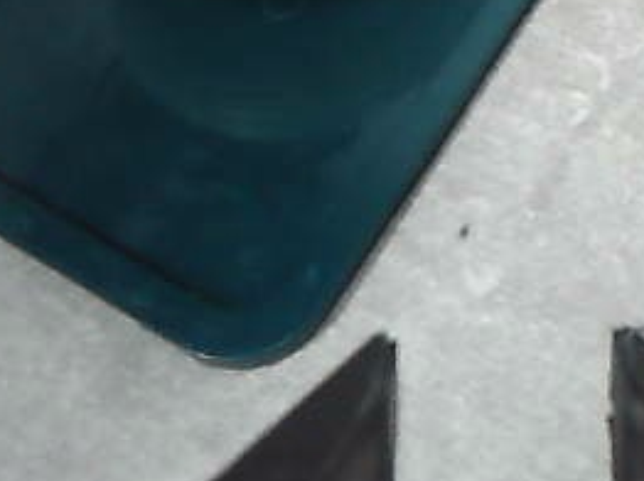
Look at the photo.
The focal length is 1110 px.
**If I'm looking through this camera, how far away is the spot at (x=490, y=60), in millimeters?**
296 millimeters

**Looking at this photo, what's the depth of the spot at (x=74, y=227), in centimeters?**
30.2 centimeters

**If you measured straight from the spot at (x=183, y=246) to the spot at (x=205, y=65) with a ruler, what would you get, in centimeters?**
5.3 centimeters

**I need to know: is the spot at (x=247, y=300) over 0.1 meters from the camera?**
yes

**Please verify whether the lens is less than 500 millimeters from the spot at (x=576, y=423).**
yes

